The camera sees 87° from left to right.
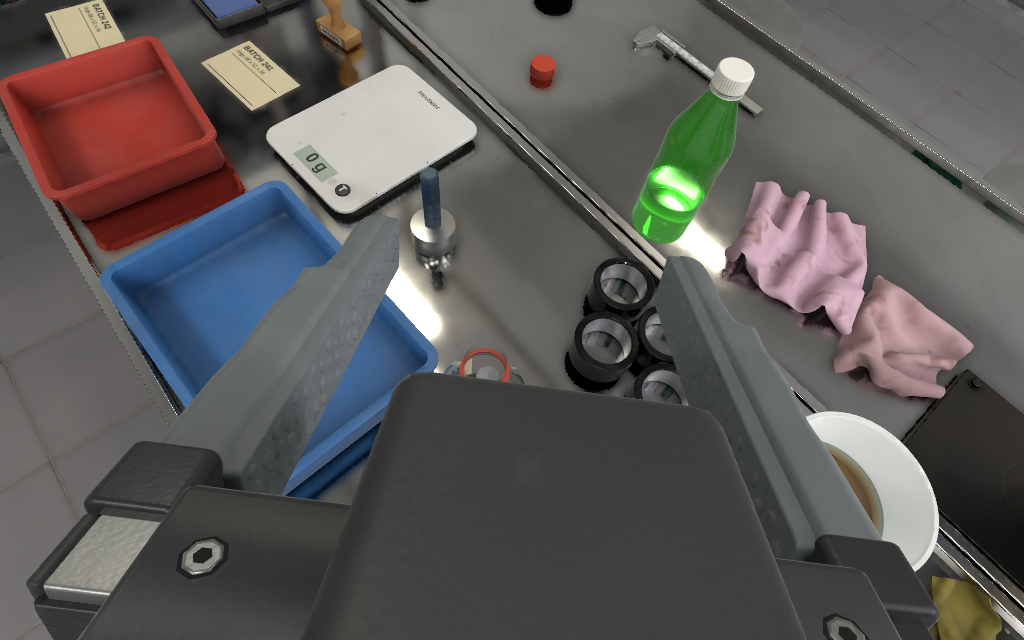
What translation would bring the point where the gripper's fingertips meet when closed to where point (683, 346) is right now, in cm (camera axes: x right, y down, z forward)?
(3.8, 2.5, -2.8)

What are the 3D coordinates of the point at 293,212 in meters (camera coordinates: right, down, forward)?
(-0.245, -0.121, 0.609)

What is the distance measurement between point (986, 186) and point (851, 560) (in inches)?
36.35

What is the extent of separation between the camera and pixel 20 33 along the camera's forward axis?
74.0 cm

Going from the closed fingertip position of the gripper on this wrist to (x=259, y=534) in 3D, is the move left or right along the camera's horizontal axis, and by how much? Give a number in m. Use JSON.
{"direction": "left", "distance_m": 0.033}

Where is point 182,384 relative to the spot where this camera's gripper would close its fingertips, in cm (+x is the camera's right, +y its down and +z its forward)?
(-30.1, 7.6, 31.7)

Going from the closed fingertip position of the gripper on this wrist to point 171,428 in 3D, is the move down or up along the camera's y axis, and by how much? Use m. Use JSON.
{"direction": "down", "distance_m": 0.035}

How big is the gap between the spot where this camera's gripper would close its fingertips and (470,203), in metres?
0.520

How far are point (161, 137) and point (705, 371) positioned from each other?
2.513 feet

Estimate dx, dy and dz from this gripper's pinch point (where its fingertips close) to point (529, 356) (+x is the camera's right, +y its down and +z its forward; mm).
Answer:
(13, 57, 413)

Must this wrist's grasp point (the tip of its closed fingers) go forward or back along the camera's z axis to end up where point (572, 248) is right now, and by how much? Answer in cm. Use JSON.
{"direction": "forward", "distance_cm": 48.3}

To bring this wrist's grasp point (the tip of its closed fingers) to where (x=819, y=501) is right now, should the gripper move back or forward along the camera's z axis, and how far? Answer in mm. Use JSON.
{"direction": "back", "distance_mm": 82}

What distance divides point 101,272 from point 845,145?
959mm

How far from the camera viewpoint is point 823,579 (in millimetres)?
62

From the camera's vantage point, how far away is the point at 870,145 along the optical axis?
30.62 inches

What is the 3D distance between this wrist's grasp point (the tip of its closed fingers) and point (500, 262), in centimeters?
46.8

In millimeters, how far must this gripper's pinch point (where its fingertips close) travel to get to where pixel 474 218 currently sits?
505

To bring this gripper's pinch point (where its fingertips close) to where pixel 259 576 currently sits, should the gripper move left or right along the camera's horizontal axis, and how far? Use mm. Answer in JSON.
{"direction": "left", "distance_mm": 31}

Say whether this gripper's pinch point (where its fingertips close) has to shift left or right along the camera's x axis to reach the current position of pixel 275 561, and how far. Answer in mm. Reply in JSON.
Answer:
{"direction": "left", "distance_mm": 30}

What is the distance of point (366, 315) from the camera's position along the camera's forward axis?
13.5cm
